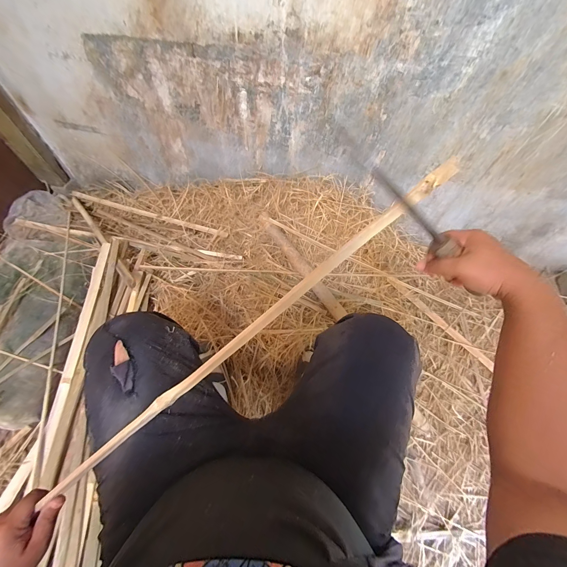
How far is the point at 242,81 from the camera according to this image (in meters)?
0.692

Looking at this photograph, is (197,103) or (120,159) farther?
(120,159)

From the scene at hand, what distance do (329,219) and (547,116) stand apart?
552 millimetres

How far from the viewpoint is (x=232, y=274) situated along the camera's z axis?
0.874 m

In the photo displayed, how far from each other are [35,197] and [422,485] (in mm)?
1615

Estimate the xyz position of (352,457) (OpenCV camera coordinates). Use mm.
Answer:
(99, 252, 383)

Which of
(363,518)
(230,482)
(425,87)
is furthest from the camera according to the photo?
(425,87)

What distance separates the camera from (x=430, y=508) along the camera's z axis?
67.3 centimetres

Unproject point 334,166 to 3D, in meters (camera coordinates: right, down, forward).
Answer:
(0.164, -0.376, 0.847)

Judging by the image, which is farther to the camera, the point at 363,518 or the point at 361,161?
the point at 361,161

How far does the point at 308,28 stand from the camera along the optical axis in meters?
0.575

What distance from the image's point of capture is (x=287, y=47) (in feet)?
2.005

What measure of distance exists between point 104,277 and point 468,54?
106.5cm

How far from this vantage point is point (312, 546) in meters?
0.255

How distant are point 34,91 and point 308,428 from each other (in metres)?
1.225

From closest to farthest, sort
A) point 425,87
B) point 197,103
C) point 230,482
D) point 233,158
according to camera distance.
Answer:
1. point 230,482
2. point 425,87
3. point 197,103
4. point 233,158

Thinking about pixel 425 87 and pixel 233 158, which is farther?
pixel 233 158

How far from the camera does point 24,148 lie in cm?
95.3

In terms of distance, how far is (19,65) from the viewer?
75.7cm

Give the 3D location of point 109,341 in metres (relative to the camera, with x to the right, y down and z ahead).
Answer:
(-0.275, 0.092, 0.417)

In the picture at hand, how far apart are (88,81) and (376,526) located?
1.228 metres

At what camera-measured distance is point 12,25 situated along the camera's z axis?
2.196 feet

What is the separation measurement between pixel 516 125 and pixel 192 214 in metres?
0.988
